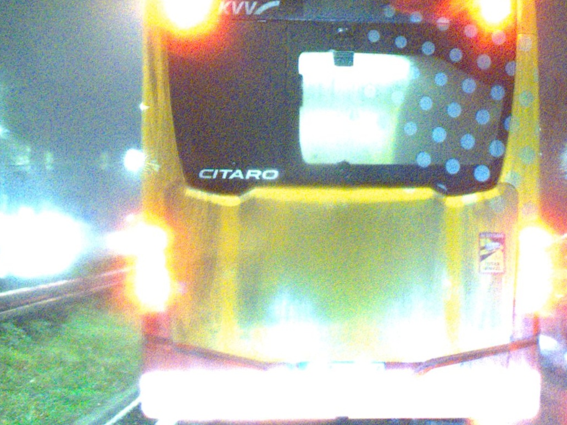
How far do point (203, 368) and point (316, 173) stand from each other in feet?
4.30

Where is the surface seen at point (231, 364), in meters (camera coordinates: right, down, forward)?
(-0.31, 0.87, 5.36)

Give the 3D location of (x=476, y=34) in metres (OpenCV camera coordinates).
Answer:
(1.18, -1.04, 5.39)

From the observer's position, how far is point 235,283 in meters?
5.40

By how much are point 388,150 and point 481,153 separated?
57 centimetres

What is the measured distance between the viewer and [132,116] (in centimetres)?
534

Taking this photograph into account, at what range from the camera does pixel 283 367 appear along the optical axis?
5361mm

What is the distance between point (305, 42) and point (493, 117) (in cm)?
122

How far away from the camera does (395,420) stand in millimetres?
5284

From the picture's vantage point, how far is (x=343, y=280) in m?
5.33

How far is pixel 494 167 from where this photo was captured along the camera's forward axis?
5.37 metres

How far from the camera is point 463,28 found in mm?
5386

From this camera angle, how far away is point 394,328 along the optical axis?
5302 mm

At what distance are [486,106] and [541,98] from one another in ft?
1.13

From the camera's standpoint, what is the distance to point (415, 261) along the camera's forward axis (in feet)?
17.5

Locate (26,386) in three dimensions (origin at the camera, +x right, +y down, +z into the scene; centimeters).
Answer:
(-230, 149, 819)

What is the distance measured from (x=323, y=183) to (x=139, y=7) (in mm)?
1486

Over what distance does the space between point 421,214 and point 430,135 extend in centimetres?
46
